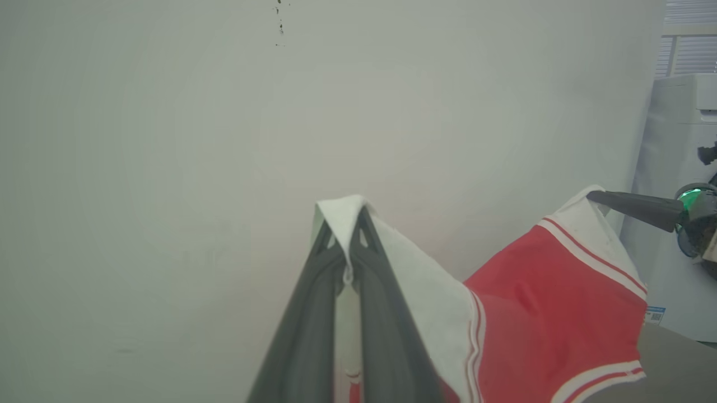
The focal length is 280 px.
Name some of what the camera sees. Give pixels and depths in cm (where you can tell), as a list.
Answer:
- garment [552, 303]
- pale wall [168, 139]: 28.2 cm

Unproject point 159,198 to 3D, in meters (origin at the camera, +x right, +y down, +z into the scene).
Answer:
(-0.210, 0.007, 0.288)

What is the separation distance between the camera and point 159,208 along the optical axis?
0.29 metres

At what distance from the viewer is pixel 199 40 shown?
283 mm

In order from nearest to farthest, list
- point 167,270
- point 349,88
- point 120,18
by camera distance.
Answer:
point 120,18
point 167,270
point 349,88

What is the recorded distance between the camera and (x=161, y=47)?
267mm

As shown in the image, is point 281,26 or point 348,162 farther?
point 348,162

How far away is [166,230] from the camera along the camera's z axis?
0.30 metres

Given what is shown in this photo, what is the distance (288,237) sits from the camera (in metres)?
0.35

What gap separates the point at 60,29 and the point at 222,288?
0.30 metres

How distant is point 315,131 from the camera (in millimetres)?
371

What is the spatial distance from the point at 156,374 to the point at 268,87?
378mm

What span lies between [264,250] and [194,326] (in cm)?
12.3

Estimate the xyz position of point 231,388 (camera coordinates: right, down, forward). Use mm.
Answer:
(-169, 267, 361)

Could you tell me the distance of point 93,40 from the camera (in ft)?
0.80

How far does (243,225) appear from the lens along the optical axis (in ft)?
1.08

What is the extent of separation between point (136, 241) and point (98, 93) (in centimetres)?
15.2

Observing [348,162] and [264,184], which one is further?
[348,162]
